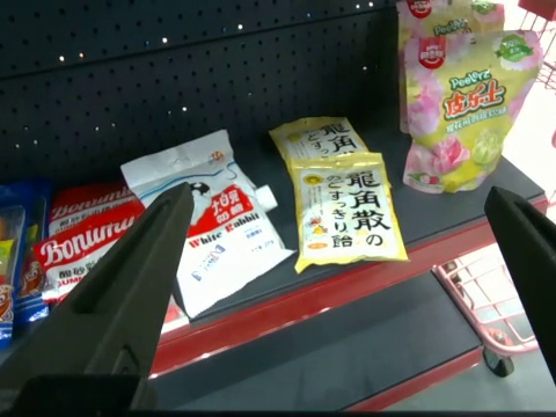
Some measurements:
Measure the surface at (403, 108) to the surface at (30, 280), straight line.
(1) 96 centimetres
(2) 54 centimetres
Answer:
2
Measure the surface at (339, 352) to the surface at (429, 339), straight line.
(1) 19 centimetres
(2) 4 centimetres
(3) 11 centimetres
(4) 7 centimetres
Answer:
1
Measure the surface at (368, 101) to the surface at (480, 358), straight line.
(1) 58 centimetres
(2) 29 centimetres
Answer:
1
